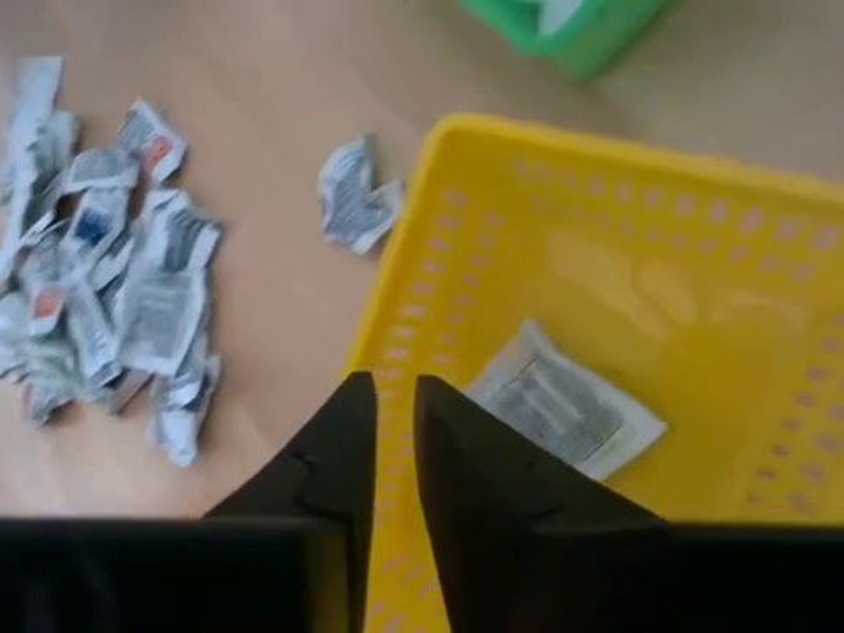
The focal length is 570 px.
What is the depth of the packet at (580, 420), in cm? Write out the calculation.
Physical size ≈ 4.9 cm
Endpoints: (496, 356), (633, 460)
Size in pixels = sqrt((633 - 496)^2 + (460 - 356)^2) = 172 px
Distance from the camera = focal length * physical size / size in pixels = 570 * 4.9 / 172 = 16.2 cm
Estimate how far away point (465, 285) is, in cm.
18.3
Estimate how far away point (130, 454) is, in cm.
30.1
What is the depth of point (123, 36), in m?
0.328
